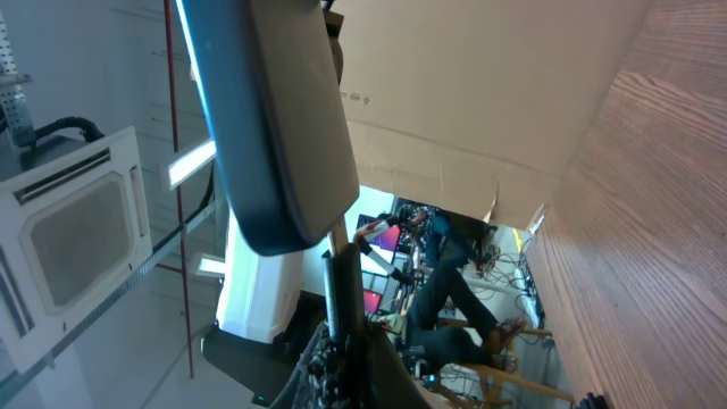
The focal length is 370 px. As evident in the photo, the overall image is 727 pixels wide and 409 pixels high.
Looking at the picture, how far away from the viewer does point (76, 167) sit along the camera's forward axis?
1861mm

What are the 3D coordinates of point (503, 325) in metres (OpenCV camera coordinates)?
(0.888, 0.760, 2.273)

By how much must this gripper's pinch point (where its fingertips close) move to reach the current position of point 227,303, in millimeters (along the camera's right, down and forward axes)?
(-111, 50, 214)

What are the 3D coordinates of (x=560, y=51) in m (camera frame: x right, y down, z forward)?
(0.368, -0.278, 0.673)

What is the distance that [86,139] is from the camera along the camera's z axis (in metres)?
2.158

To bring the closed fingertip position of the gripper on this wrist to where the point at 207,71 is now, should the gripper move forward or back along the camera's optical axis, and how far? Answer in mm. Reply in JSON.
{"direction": "back", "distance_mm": 46}

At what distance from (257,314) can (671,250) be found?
48.0 centimetres

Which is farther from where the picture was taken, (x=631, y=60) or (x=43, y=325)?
(x=43, y=325)

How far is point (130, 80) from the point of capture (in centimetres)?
294.8

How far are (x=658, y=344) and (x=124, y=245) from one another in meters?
2.663

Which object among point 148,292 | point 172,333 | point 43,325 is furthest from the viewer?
point 172,333

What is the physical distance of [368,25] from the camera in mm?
712

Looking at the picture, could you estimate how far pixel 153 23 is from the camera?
3.067 metres

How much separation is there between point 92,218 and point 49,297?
17.31 inches

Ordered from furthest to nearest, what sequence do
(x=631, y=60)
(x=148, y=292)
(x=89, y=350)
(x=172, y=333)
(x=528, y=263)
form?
(x=172, y=333) > (x=148, y=292) > (x=89, y=350) > (x=528, y=263) > (x=631, y=60)

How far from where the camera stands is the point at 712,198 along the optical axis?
40.3 cm

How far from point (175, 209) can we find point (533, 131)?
146.85 inches

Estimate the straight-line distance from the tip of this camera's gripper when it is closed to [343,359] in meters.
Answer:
0.022

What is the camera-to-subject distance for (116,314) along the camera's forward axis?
11.049 feet

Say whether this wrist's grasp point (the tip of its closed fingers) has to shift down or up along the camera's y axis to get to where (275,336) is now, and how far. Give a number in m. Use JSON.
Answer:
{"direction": "down", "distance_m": 0.078}

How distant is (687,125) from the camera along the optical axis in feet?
1.534

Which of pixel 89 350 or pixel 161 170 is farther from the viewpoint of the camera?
pixel 89 350

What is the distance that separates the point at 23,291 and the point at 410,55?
2055 mm

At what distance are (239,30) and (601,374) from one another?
0.625 meters

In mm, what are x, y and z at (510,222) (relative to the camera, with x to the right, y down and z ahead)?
(341, 44, 836)

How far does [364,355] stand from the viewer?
77mm

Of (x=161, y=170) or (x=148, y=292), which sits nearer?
(x=161, y=170)
